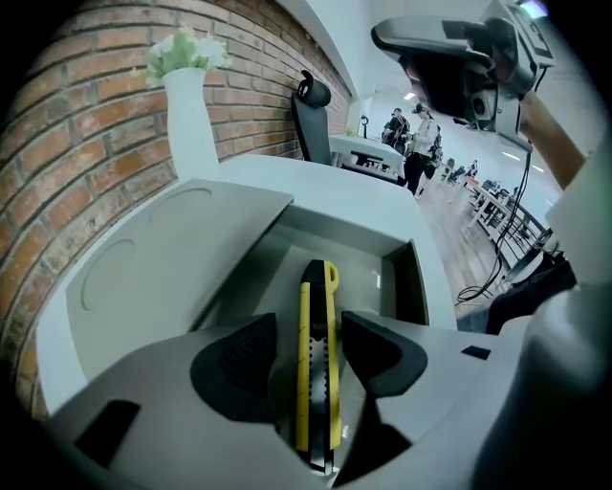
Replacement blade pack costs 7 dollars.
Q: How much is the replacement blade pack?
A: 7 dollars
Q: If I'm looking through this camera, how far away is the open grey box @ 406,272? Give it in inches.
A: 5.1
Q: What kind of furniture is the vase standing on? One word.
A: Table
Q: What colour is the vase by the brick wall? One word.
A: White
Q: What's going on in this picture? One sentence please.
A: A gripper is positioned around a yellow and black utility knife over an open box on a white table, with a brick wall, a vase of flowers and people in the background.
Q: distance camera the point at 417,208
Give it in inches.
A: 11.4
